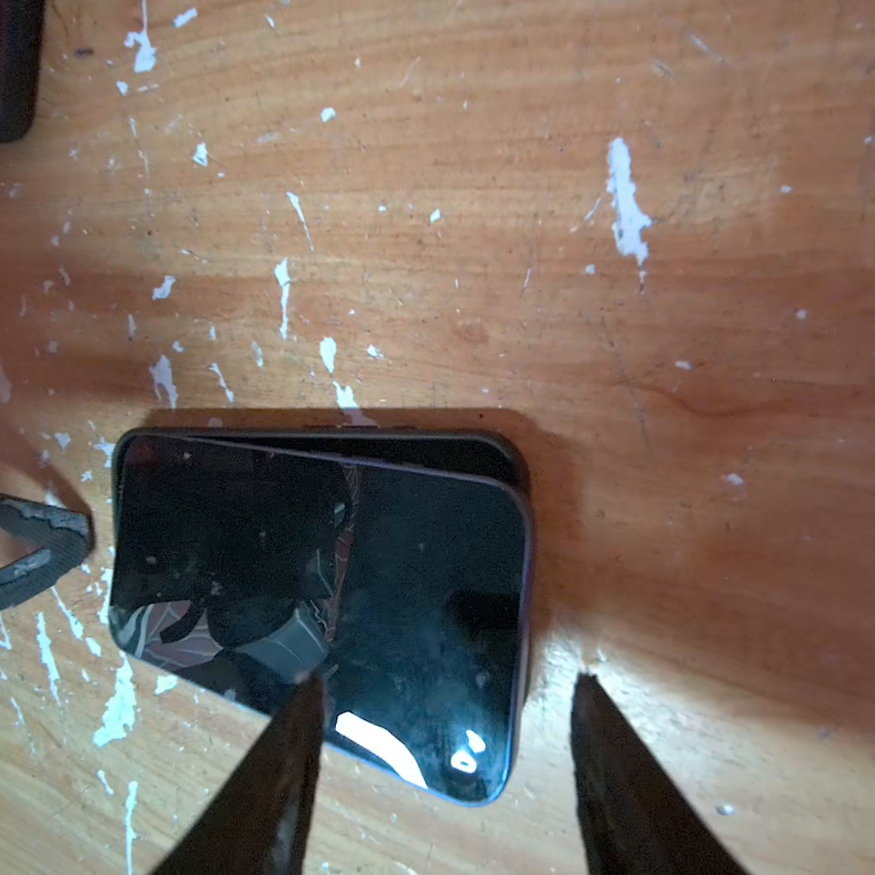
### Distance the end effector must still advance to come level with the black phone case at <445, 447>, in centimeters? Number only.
4.9

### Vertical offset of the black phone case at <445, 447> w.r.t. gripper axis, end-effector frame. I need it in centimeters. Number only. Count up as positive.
+2.5

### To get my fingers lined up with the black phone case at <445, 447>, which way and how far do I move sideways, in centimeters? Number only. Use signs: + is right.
+0.1

